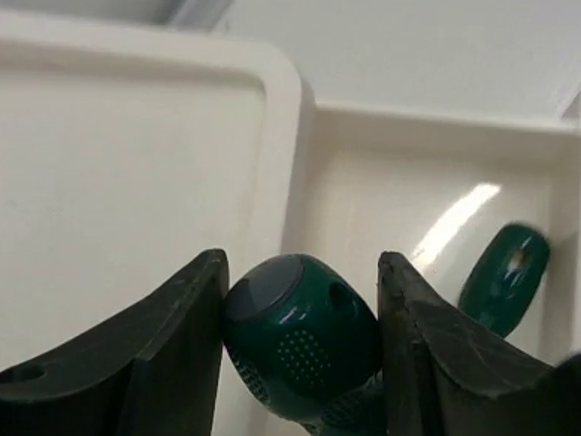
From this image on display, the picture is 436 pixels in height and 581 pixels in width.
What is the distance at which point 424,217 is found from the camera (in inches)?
12.39

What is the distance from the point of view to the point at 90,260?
270 mm

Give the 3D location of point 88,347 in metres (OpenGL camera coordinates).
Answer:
(-0.030, -0.019, -0.090)

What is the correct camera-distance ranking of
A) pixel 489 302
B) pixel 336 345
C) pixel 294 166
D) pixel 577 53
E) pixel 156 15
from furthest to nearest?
1. pixel 156 15
2. pixel 577 53
3. pixel 489 302
4. pixel 294 166
5. pixel 336 345

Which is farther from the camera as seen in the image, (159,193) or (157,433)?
(159,193)

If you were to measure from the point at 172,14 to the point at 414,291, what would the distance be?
1.736 ft

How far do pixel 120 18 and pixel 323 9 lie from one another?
0.192 meters

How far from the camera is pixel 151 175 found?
0.267m

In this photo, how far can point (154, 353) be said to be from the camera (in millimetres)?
90

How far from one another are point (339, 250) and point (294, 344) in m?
0.197

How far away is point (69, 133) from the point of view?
28.3 centimetres

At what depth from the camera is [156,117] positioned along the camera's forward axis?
0.889 ft

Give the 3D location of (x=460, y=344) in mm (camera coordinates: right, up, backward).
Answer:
(25, -19, -86)

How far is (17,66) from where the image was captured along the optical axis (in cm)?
28.9

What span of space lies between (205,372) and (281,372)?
1.7 centimetres

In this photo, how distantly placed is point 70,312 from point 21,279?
0.103ft

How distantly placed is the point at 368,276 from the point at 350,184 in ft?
0.168

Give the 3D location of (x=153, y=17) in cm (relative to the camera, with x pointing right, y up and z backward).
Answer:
(-13.4, 19.7, -57.1)

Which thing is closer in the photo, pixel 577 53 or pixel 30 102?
pixel 30 102

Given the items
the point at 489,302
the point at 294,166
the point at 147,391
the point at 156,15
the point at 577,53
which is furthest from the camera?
the point at 156,15

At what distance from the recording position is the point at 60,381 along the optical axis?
0.073m

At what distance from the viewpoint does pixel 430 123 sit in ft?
0.873

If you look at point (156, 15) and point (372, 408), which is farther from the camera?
point (156, 15)
